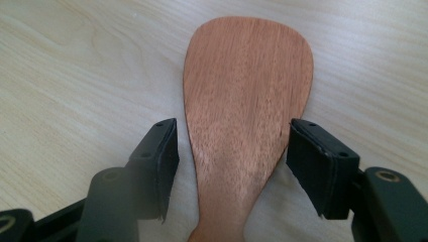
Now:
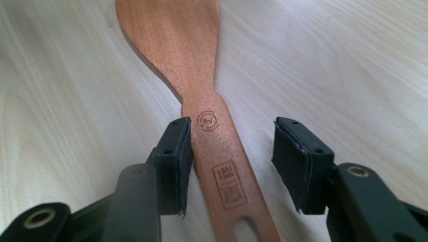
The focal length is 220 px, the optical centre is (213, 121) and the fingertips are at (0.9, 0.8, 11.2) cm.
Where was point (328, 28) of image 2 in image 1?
[133, 26]
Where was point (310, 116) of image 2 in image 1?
[117, 119]
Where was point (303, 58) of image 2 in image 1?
[108, 62]
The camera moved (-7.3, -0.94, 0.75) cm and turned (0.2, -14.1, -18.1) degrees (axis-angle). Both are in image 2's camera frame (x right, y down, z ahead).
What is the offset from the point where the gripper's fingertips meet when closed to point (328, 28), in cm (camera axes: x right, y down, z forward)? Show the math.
Match in image 1: (133, 26)
Lens distortion: small
Without the rotation = (133, 26) rotated by (-0.2, 14.1, 18.1) degrees = (221, 20)
Parallax in x = 221 - 328 = -107 px
Pixels from centre = 221 - 213 = 8 px
Depth = (focal length × move right - pixels from centre × move ahead) / parallax = (220 × (-7.3) - 8 × 0.75) / (-107) = (-1606 - 6) / (-107) = -1612 / (-107) = 15.1 cm
Right of the camera = (x - centre x) × depth / focal length = (328 - 213) × 15.1 / 220 = 7.9 cm
Down from the camera = (y - centre y) × depth / focal length = (28 - 121) × 15.1 / 220 = -6.4 cm
Offset = (right, down, depth) - fingertips = (7.9, -6.4, 15.1) - (0.9, 0.8, 11.2) = (7.0, -7.2, 3.9) cm
Between the fingers? no
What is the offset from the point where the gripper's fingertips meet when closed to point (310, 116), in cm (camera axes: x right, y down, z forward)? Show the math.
Match in image 1: (117, 119)
Lens distortion: small
Without the rotation = (117, 119) rotated by (-0.2, 14.1, 18.1) degrees = (180, 100)
Parallax in x = 180 - 310 = -130 px
Pixels from centre = 180 - 213 = -33 px
Depth = (focal length × move right - pixels from centre × move ahead) / parallax = (220 × (-7.3) - (-33) × 0.75) / (-130) = (-1606 - (-24.75)) / (-130) = -1581.25 / (-130) = 12.2 cm
Right of the camera = (x - centre x) × depth / focal length = (310 - 213) × 12.2 / 220 = 5.4 cm
Down from the camera = (y - centre y) × depth / focal length = (116 - 121) × 12.2 / 220 = -0.3 cm
Offset = (right, down, depth) - fingertips = (5.4, -0.3, 12.2) - (0.9, 0.8, 11.2) = (4.5, -1.1, 1.0) cm
Between the fingers? maybe
